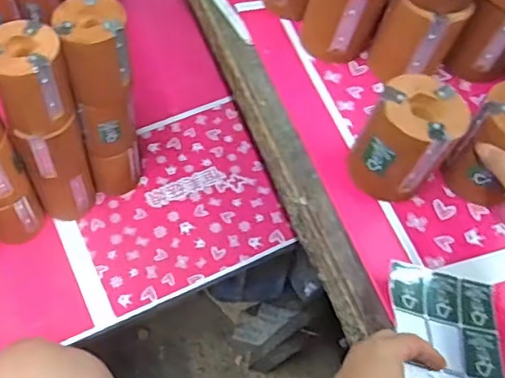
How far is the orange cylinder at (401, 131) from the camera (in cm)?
51.3
